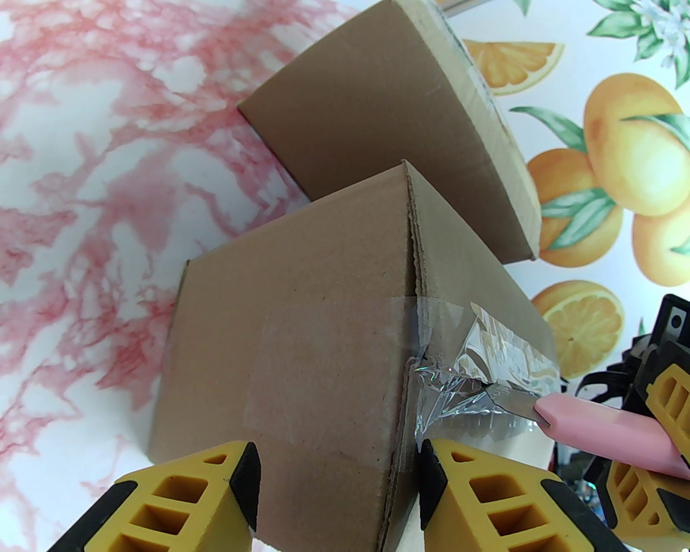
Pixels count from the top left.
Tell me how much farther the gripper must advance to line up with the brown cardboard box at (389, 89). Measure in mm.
185mm
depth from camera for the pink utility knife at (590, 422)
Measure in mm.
79mm
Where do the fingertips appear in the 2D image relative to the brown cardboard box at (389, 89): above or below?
below
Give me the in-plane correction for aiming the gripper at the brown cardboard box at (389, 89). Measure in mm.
right: 49mm, up: 96mm
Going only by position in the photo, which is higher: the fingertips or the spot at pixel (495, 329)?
the spot at pixel (495, 329)
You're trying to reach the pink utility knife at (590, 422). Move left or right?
right
